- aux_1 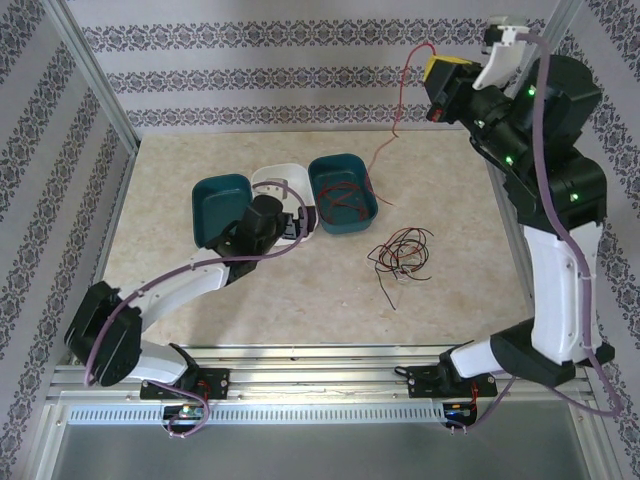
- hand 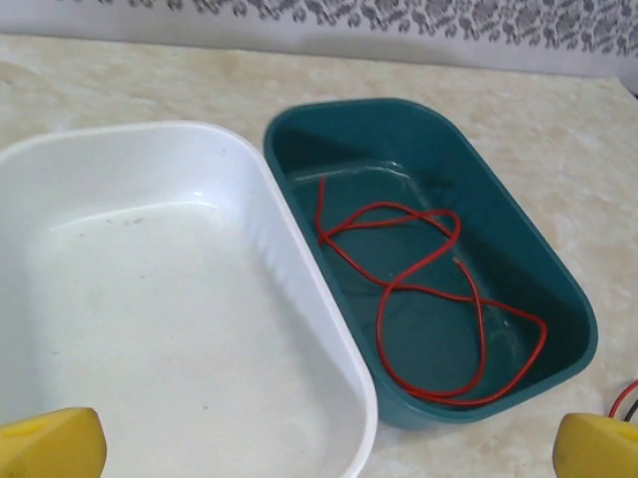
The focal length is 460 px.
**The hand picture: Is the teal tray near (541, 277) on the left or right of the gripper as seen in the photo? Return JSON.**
{"value": "right"}

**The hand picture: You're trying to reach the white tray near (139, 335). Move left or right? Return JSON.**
{"value": "left"}

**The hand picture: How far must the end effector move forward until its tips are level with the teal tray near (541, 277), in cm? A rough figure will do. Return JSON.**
{"value_cm": 21}

